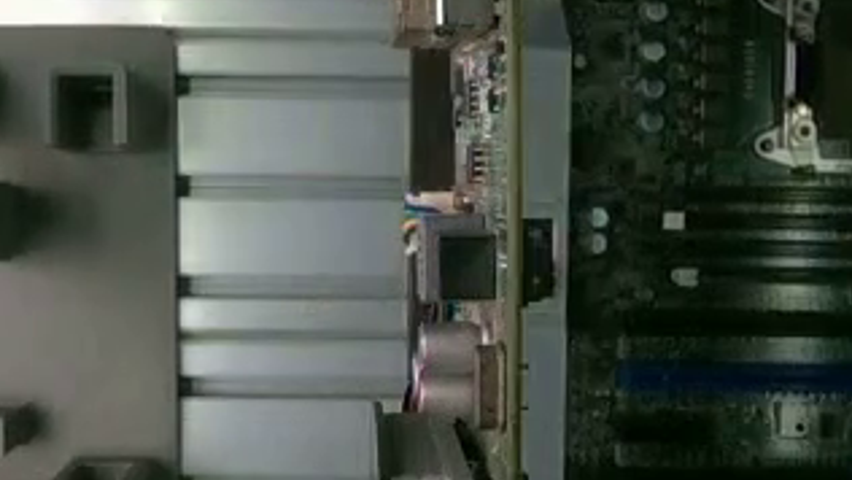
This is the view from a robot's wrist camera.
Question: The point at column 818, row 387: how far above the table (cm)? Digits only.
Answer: 1.7

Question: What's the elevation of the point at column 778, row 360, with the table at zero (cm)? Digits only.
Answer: 1.7

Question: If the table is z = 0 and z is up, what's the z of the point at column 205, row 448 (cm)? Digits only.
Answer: 0.0

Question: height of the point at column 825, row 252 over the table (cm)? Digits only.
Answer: 1.6

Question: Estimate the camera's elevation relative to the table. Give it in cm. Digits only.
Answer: 41.7

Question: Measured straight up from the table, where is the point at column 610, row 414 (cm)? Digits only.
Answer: 1.6

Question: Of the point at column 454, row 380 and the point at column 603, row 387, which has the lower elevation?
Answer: point at column 603, row 387

